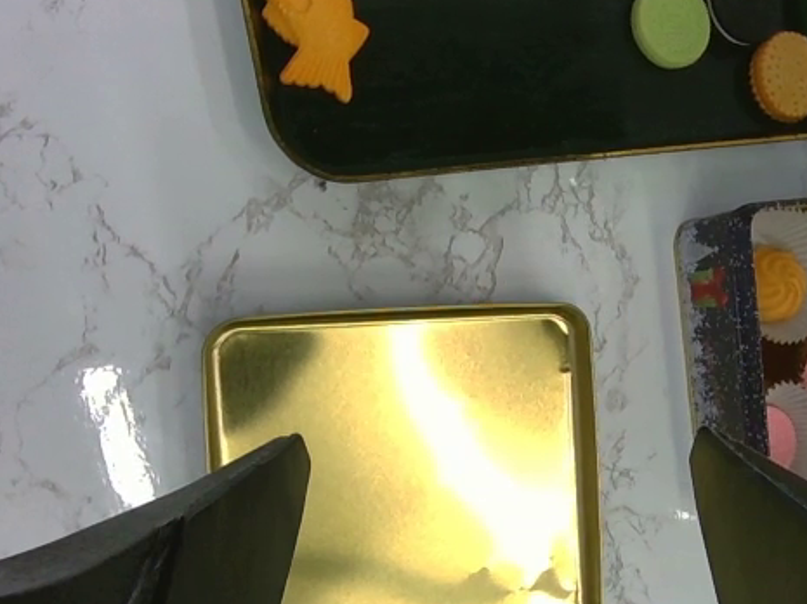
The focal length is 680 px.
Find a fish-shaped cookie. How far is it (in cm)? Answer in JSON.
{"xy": [311, 19], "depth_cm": 27.2}
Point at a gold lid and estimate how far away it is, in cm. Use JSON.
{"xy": [400, 486], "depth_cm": 30.9}
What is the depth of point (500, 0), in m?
0.317
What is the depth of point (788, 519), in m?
0.097
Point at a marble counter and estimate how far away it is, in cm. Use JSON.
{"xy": [59, 205], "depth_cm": 25.7}
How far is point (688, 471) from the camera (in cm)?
37.2
